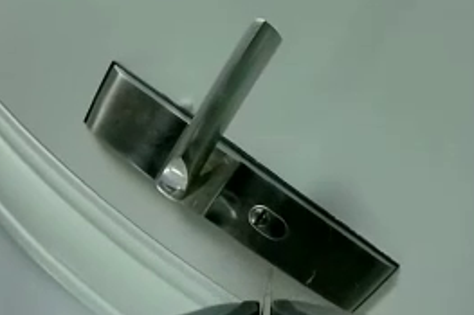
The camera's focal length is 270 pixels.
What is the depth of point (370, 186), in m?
0.228
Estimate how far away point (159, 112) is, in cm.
22.3
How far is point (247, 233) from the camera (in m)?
0.240
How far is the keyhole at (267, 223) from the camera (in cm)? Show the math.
Actual size ≈ 4.0 cm
Endpoints: (249, 209), (285, 236)
Size in the image = √((285 − 249)² + (236 − 209)²) = 45 px
Depth = focal length × actual size / size in the image = 270 × 4.0 / 45 = 24.0 cm
